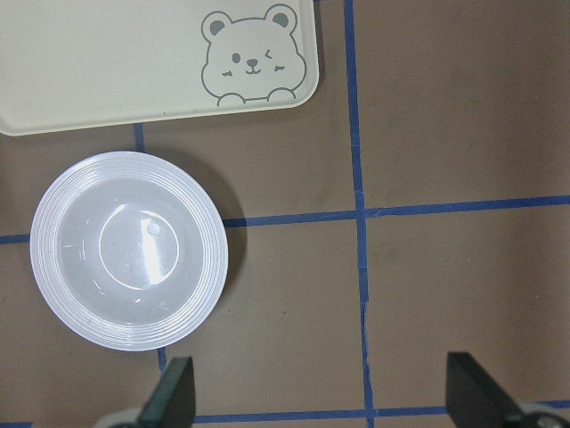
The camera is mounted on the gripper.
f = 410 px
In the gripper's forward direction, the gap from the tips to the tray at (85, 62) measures 324mm.
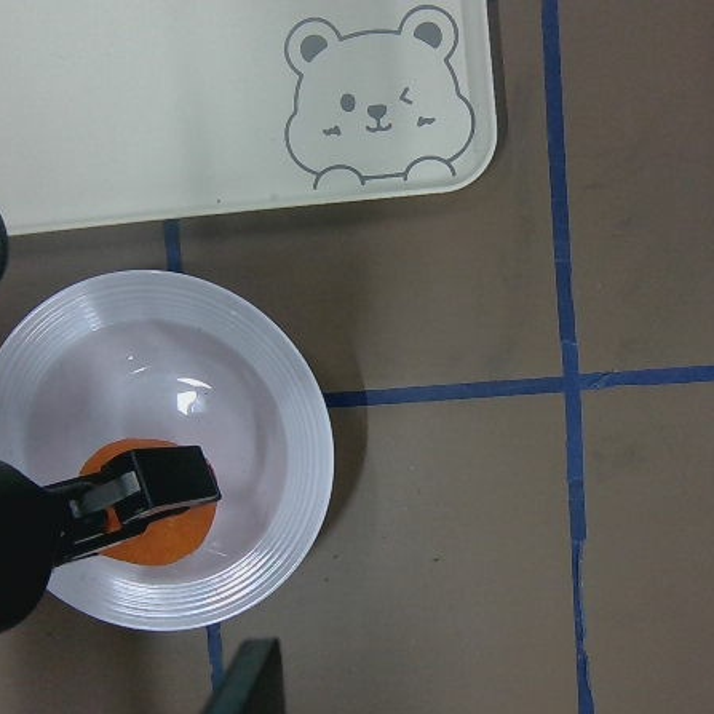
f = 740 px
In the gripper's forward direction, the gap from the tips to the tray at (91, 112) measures 319mm.
